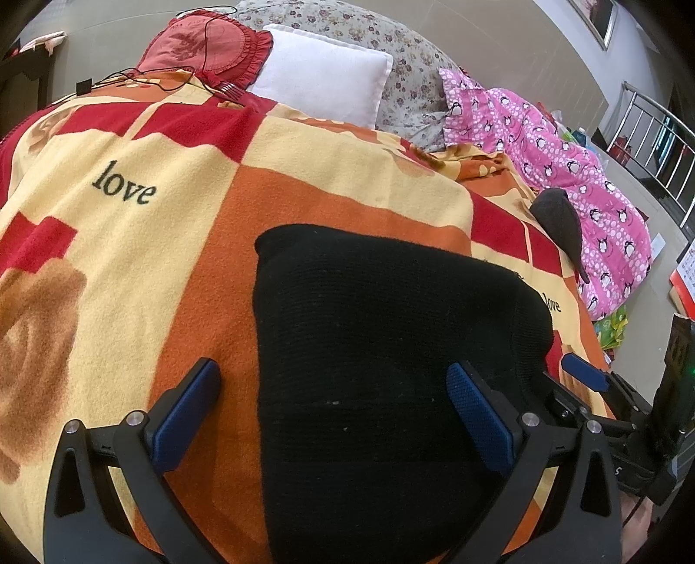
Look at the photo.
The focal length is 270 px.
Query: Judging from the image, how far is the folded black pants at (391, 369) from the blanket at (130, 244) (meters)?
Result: 0.156 metres
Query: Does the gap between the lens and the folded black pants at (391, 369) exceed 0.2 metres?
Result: no
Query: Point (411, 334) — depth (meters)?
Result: 0.106 metres
